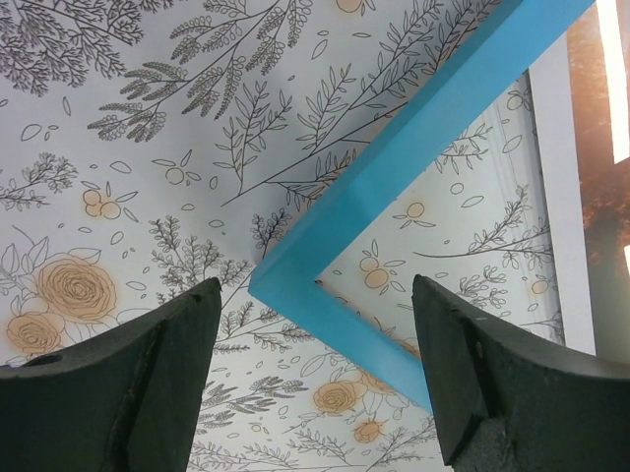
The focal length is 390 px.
Operator: Which has the larger depth value, the spot at pixel (197, 83) or the spot at pixel (412, 269)?
Robot: The spot at pixel (412, 269)
Operator: Please determine how far apart the spot at pixel (400, 128) and the spot at pixel (197, 83) are. Give it in cm. No need to be exact.
Robot: 9 cm
Operator: From where this photo was taken, how far away is the spot at pixel (111, 296) (cm)? No need to be exact.
Robot: 20 cm
Operator: If I drew a straight line from the spot at pixel (450, 147) to the spot at pixel (36, 312), how long would it be (cm)? No need to be exact.
Robot: 23 cm
